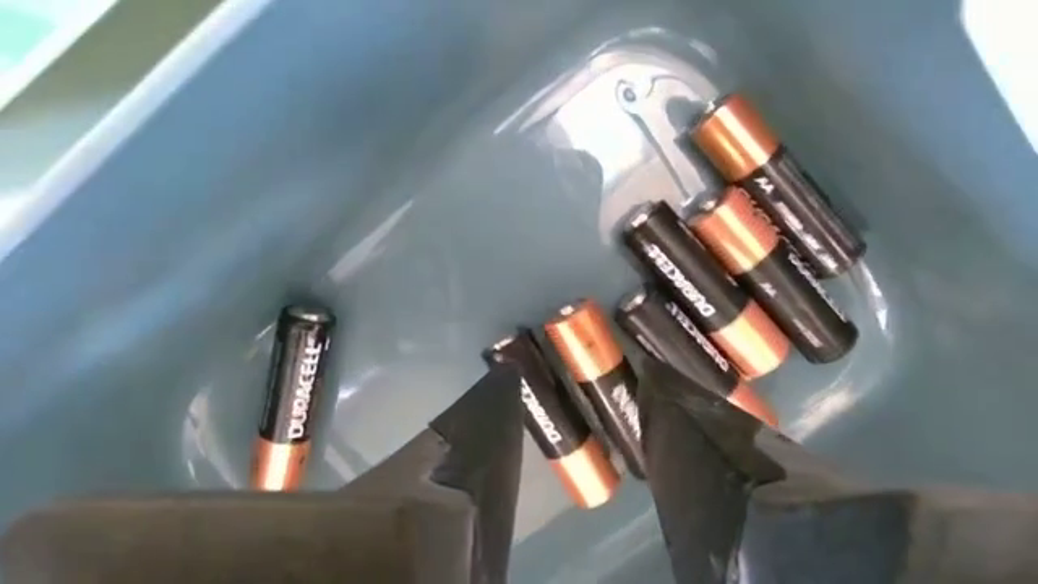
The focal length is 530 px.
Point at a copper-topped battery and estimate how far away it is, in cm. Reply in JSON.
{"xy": [578, 331], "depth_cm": 12.2}
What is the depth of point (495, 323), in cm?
13.4
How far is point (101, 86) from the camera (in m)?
0.124
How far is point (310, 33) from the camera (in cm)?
6.1
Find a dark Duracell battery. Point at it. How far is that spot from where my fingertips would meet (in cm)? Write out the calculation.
Where the fingertips would meet: at (577, 388), depth ~ 10.9 cm
Dark Duracell battery: at (733, 137), depth ~ 11.4 cm
Ahead = object depth - fingertip depth = 11.4 - 10.9 = 0.5 cm
Right of the fingertips ~ 3.5 cm
Down from the fingertips ~ -5.4 cm
Straight-line distance = sqrt(ahead**2 + right**2 + down**2) = sqrt(0.5**2 + 3.5**2 + (-5.4)**2) = 6.5 cm
